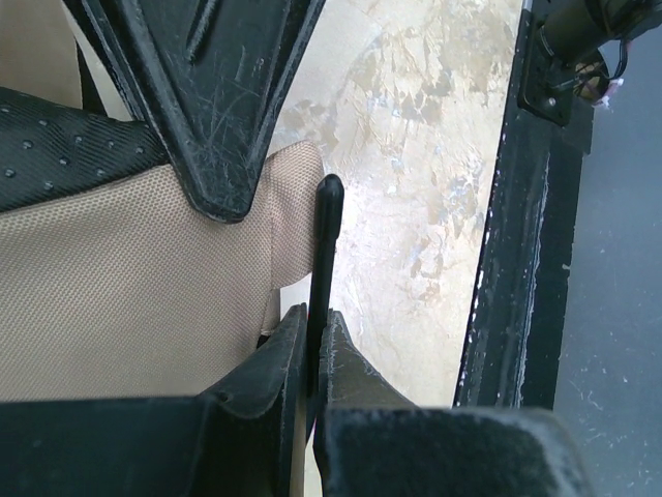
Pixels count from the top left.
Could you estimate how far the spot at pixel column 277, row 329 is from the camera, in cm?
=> about 12.0 cm
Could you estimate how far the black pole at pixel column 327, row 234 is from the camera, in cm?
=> about 11.0 cm
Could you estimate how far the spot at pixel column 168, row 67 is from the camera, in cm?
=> about 8.2 cm
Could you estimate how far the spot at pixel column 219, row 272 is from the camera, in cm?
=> about 10.8 cm
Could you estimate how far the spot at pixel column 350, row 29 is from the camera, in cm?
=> about 37.1 cm
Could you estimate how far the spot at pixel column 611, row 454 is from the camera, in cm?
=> about 40.9 cm
